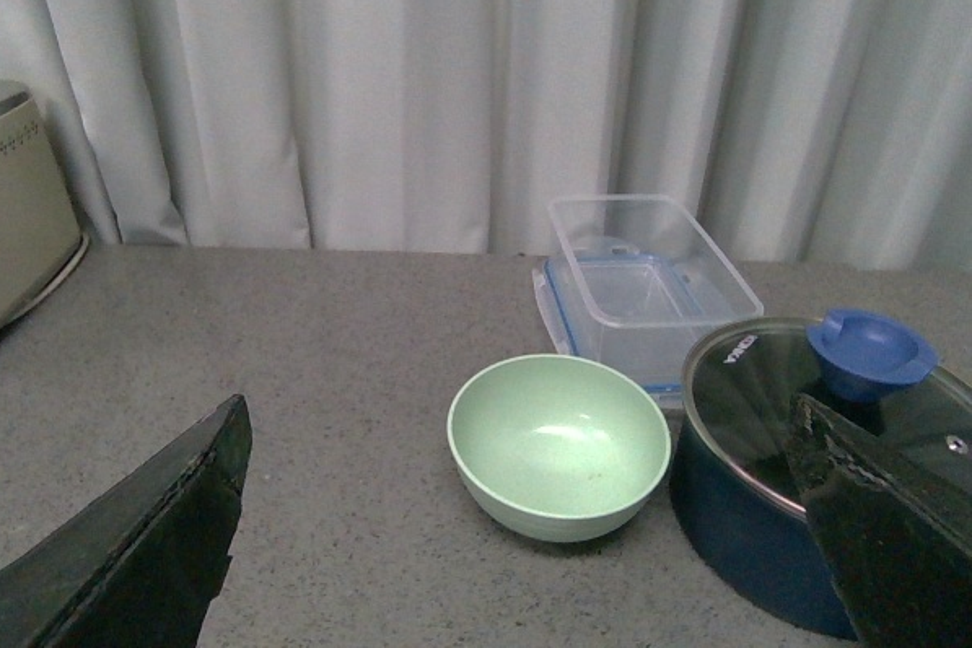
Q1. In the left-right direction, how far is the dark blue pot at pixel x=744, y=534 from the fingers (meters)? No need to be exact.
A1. right 0.14

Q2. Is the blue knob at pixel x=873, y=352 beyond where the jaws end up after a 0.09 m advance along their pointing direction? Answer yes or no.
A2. yes

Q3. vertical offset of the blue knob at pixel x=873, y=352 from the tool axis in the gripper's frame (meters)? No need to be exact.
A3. down 0.14

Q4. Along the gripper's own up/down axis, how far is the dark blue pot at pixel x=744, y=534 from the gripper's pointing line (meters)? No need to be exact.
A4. down 0.22

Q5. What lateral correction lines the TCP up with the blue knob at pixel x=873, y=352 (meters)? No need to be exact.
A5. right 0.21

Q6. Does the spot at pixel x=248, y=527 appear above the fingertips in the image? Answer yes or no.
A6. no

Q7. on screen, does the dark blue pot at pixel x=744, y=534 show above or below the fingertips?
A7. below

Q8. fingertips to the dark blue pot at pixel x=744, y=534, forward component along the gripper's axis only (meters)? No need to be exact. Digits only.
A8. 0.15

